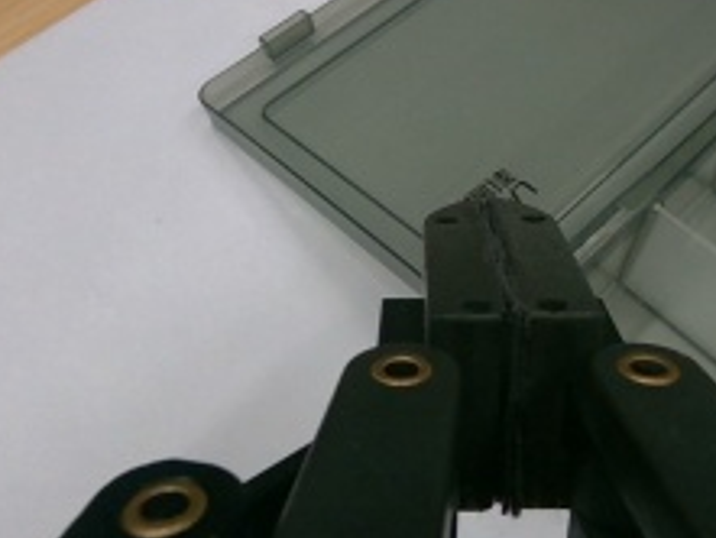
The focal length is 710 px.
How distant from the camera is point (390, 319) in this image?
9.7cm

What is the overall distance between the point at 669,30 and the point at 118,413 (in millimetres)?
228

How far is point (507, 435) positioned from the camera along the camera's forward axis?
8.5 cm

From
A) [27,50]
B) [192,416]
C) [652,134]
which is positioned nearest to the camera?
[192,416]

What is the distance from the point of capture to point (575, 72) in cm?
24.6

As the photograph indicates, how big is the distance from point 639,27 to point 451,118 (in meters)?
0.082

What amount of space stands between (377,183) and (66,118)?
114 millimetres

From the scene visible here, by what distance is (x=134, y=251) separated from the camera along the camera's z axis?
9.08 inches

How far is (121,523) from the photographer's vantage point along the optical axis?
61mm

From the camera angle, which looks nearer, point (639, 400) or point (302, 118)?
point (639, 400)

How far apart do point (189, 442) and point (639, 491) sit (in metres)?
0.156

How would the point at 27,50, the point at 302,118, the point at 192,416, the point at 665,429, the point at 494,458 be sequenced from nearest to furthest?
1. the point at 665,429
2. the point at 494,458
3. the point at 192,416
4. the point at 302,118
5. the point at 27,50

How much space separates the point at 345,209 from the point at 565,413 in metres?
0.153

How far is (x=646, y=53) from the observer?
247 mm

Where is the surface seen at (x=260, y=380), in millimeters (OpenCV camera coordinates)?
(-27, 32, 204)

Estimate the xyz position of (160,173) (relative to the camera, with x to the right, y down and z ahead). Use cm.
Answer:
(-6.5, -3.2, 24.4)

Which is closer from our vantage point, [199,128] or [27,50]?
[199,128]

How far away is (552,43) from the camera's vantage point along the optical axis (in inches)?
10.01

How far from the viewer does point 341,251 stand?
22.2cm

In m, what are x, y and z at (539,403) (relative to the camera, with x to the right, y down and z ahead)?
(0.022, 0.016, 0.083)

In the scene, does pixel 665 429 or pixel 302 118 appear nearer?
pixel 665 429

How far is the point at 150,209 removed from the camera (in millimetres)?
238

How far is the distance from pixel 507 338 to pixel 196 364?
0.467 feet
